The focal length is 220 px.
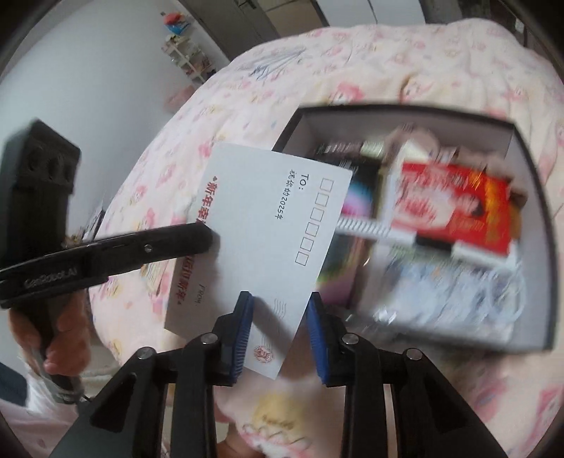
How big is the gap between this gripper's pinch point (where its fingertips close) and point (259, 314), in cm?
1.8

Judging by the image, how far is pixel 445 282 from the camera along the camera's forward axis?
0.143m

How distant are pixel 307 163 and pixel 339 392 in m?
0.200

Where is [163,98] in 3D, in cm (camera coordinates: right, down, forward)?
(-120.6, -144.3, 165.3)

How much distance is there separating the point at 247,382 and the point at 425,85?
1.782 feet

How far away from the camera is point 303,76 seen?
521 mm

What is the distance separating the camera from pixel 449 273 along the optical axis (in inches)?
5.65

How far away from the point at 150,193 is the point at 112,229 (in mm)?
252

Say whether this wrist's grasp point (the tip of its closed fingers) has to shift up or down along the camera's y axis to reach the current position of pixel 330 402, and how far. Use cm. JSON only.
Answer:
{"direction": "down", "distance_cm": 12.2}

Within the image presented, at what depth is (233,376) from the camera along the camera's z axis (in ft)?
0.205

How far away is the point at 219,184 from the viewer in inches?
4.79

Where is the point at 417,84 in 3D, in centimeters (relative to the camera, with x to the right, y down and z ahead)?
(25.7, -28.9, 27.0)

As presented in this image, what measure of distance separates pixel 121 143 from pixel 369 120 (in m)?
2.154

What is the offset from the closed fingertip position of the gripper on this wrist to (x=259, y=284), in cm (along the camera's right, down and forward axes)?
(-1.3, -1.1, -1.3)

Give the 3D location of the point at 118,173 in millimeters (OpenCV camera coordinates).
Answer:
(-1491, -600, 1522)

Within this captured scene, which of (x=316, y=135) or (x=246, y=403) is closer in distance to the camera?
(x=246, y=403)

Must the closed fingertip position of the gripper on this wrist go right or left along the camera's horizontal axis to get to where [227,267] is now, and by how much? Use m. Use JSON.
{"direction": "left", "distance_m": 0.032}

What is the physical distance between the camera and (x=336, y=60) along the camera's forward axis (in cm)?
49.8

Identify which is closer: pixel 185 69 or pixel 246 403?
pixel 246 403

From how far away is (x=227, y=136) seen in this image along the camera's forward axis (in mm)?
514

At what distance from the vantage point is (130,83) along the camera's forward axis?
4.328ft

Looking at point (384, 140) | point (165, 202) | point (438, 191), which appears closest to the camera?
point (438, 191)

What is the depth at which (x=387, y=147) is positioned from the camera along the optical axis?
226 mm

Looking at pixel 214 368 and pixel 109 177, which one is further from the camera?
pixel 109 177

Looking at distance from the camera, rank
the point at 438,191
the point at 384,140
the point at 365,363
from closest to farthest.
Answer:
1. the point at 365,363
2. the point at 438,191
3. the point at 384,140

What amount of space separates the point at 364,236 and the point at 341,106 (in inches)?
6.67

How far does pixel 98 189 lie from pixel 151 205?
63.33 inches
